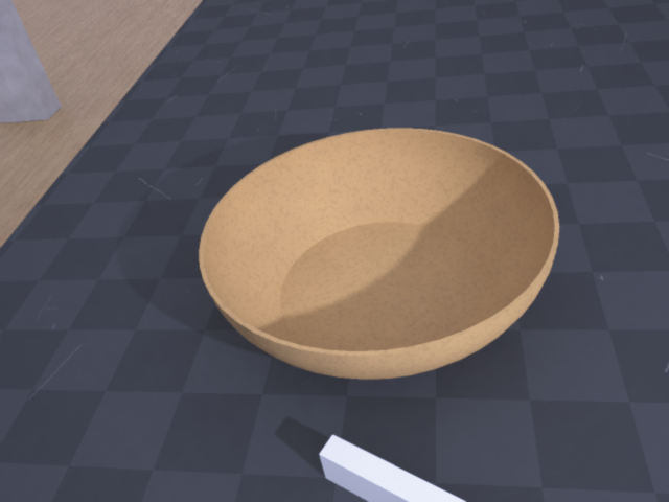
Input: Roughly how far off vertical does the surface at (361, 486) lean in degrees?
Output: 0°
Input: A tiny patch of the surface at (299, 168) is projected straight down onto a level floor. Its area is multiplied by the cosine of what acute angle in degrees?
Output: 74°
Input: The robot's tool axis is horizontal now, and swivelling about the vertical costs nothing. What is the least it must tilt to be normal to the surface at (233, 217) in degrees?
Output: 16°
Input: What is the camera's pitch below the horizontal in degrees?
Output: 40°
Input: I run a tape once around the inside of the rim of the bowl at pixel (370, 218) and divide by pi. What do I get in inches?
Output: 7 inches
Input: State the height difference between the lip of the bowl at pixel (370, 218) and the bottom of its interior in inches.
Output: 2 inches
